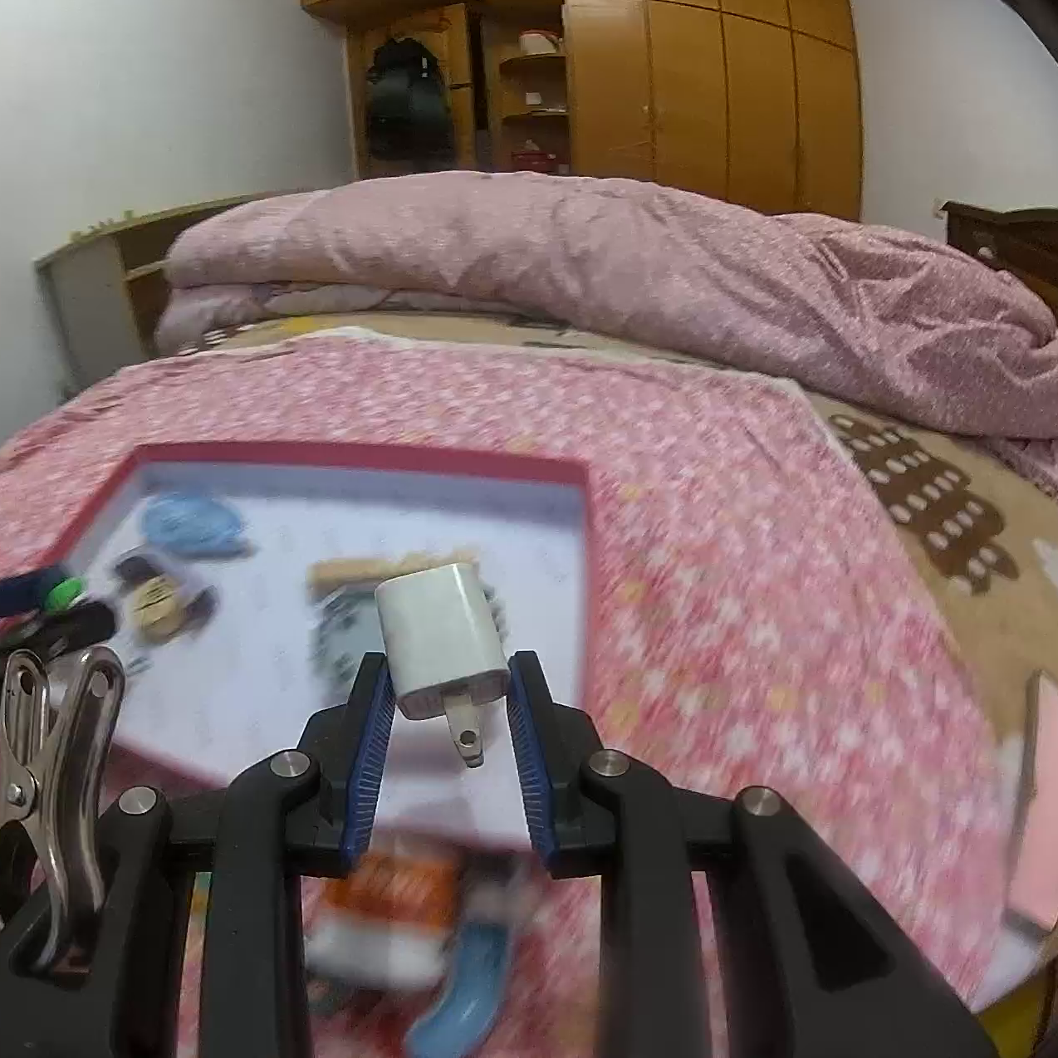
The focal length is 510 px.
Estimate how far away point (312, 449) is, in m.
0.268
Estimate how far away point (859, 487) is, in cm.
28.4
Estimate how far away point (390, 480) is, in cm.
26.8
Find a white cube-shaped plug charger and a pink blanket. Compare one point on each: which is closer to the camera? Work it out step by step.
White cube-shaped plug charger: at (441, 636), depth ≈ 11.2 cm
Pink blanket: at (805, 295), depth ≈ 43.7 cm
Compare the depths: 11.2 < 43.7
Closer: white cube-shaped plug charger
